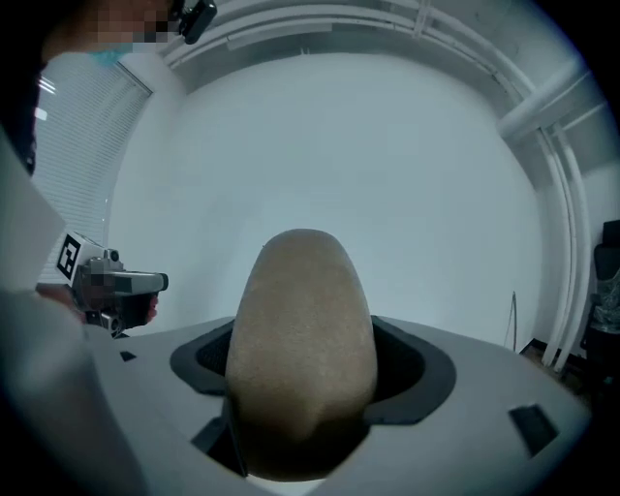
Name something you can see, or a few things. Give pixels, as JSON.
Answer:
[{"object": "glasses case", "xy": [302, 329]}]

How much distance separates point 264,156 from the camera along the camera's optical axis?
607 mm

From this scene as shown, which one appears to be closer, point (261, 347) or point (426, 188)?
point (261, 347)

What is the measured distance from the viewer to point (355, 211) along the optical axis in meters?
0.565

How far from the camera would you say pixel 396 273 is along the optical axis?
54.2 centimetres

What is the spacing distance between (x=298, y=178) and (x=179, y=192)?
698 millimetres

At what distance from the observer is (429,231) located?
0.533m

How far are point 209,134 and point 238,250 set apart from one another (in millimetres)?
755

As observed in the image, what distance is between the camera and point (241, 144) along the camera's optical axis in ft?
2.043

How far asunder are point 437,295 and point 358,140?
79.4 centimetres

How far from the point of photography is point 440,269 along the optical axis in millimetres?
523

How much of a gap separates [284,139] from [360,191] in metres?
0.435

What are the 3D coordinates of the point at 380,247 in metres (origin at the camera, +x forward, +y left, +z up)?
(0.552, -0.280, -0.007)

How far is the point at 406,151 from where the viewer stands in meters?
0.550

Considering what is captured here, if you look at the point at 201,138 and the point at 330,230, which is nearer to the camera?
the point at 330,230

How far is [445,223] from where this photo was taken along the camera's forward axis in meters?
0.526

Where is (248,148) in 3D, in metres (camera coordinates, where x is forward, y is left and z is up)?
(0.618, 0.306, 0.482)

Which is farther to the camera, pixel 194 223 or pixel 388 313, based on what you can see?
pixel 194 223
